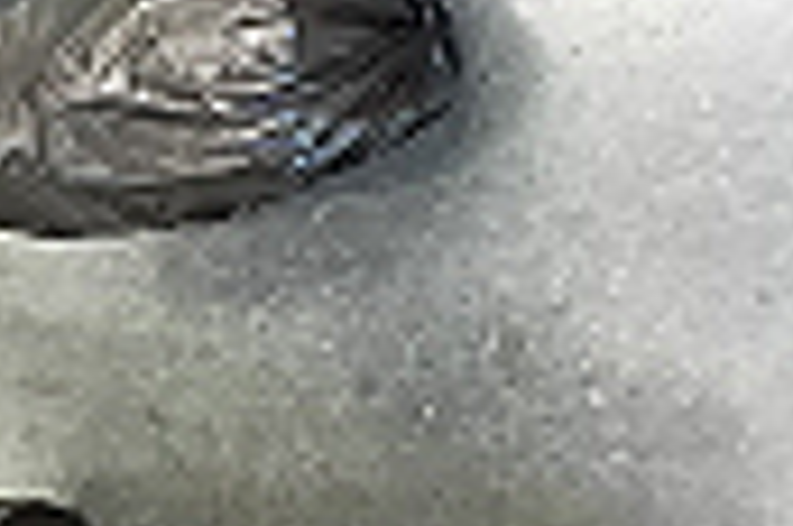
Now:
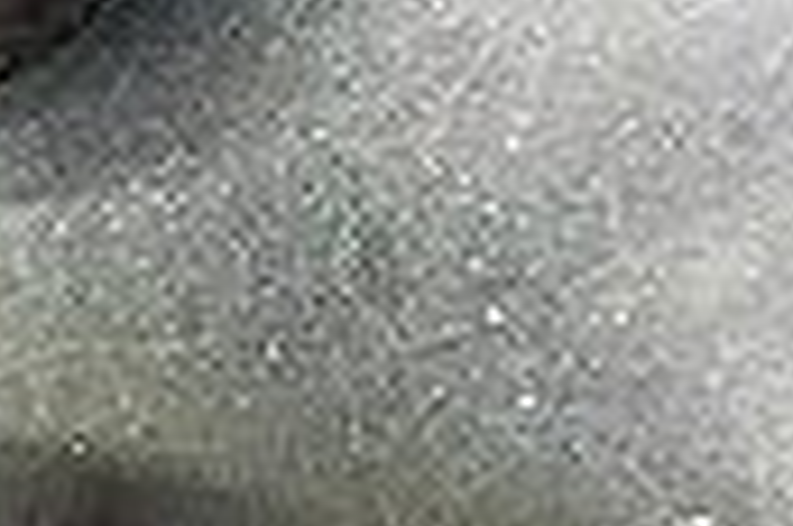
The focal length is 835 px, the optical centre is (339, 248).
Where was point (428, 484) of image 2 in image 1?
[545, 509]
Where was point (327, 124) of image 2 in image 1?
[481, 262]
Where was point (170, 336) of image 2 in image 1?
[345, 399]
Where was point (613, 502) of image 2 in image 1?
[675, 522]
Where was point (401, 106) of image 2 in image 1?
[536, 256]
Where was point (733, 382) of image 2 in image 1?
[755, 448]
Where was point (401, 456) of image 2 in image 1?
[525, 490]
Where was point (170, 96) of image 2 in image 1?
[360, 229]
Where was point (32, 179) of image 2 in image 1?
[233, 277]
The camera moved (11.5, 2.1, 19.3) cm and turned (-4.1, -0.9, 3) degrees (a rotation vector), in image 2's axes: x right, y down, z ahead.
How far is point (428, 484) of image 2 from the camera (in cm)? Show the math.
Match in image 1: (545, 509)
Lens distortion: small
Corrected for the turn = (545, 509) rotated by (4.1, 0.9, -3) degrees = (567, 434)
Parallax in x = 567 - 428 = 139 px
Pixels from centre = 567 - 339 = 228 px
Depth = (focal length * move right - pixels from centre * move ahead) / parallax = (835 * 11.5 - 228 * 19.3) / 139 = (9602.5 - 4400.4) / 139 = 5202.1 / 139 = 37.4 cm
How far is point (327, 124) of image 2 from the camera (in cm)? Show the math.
Match in image 1: (481, 262)
Lens distortion: small
Corrected for the turn = (481, 262) rotated by (4.1, 0.9, -3) degrees = (494, 194)
Parallax in x = 494 - 327 = 167 px
Pixels from centre = 494 - 339 = 155 px
Depth = (focal length * move right - pixels from centre * move ahead) / parallax = (835 * 11.5 - 155 * 19.3) / 167 = (9602.5 - 2991.5) / 167 = 6611 / 167 = 39.6 cm
